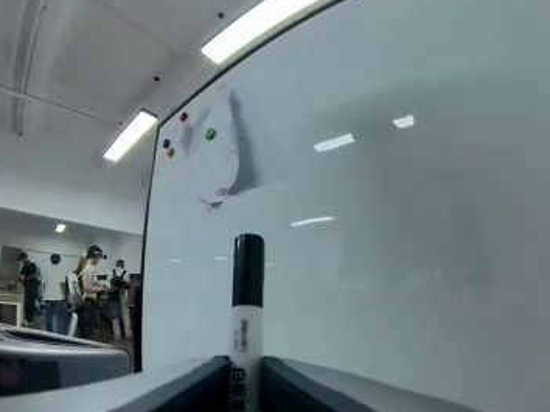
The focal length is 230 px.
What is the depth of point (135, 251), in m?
3.873
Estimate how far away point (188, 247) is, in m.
0.527
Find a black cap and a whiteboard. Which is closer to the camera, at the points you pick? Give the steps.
Black cap: at (247, 257), depth ≈ 12.2 cm
Whiteboard: at (454, 282), depth ≈ 20.1 cm
Comparison: 12.2 < 20.1
Closer to the camera: black cap
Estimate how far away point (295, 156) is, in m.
0.363
